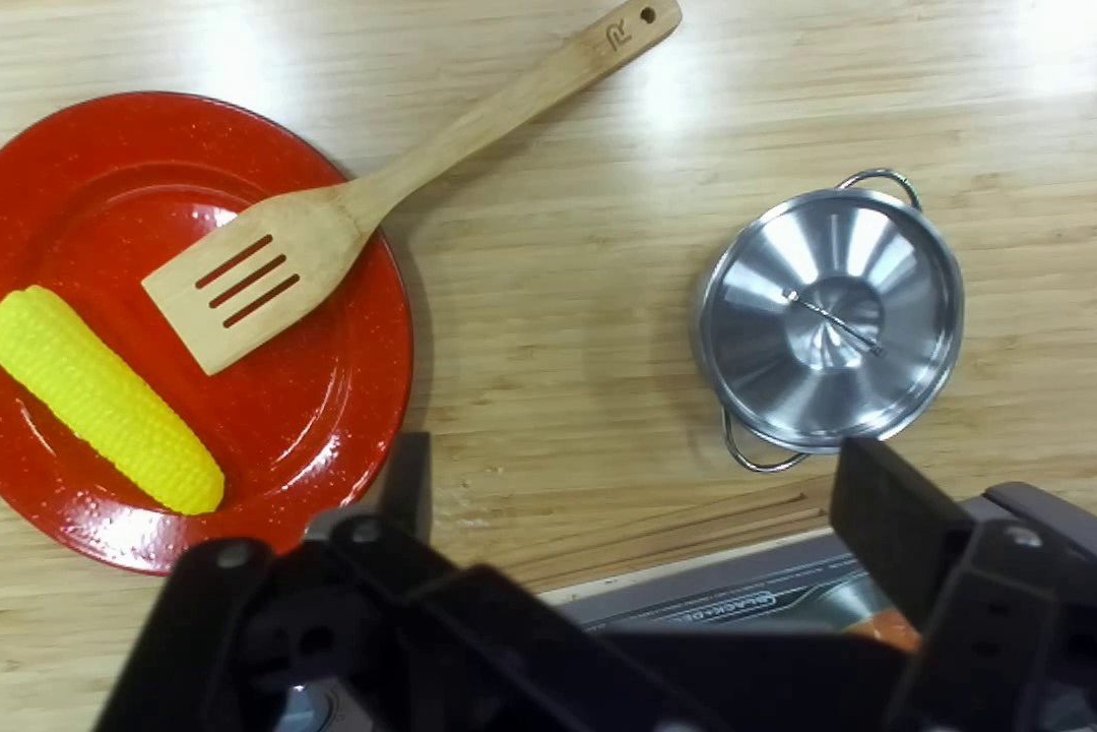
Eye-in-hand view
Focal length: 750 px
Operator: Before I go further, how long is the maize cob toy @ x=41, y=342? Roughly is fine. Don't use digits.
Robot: fifteen centimetres
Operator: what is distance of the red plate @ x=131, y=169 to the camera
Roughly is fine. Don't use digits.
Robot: thirty-eight centimetres
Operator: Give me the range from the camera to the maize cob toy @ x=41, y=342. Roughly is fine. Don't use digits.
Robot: thirty-seven centimetres
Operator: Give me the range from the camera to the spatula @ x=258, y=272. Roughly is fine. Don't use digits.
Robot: thirty-seven centimetres
